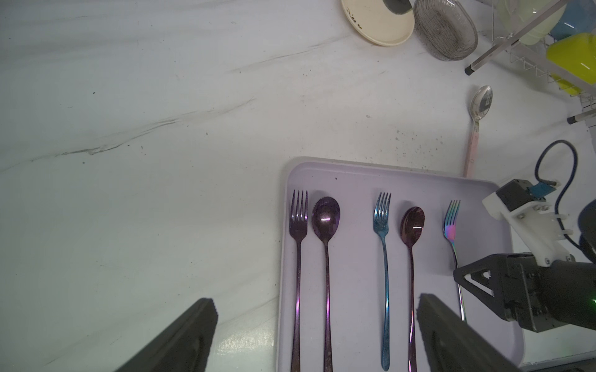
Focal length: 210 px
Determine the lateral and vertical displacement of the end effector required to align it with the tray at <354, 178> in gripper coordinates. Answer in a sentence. The gripper should go 0.078 m right and 0.043 m down.
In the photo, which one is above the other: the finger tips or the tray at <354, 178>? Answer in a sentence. The tray at <354, 178> appears above the finger tips in the photo.
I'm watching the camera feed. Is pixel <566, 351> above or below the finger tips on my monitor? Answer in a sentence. In the frame, pixel <566, 351> is below the finger tips.
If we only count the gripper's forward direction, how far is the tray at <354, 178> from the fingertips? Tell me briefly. 0.218 m forward.
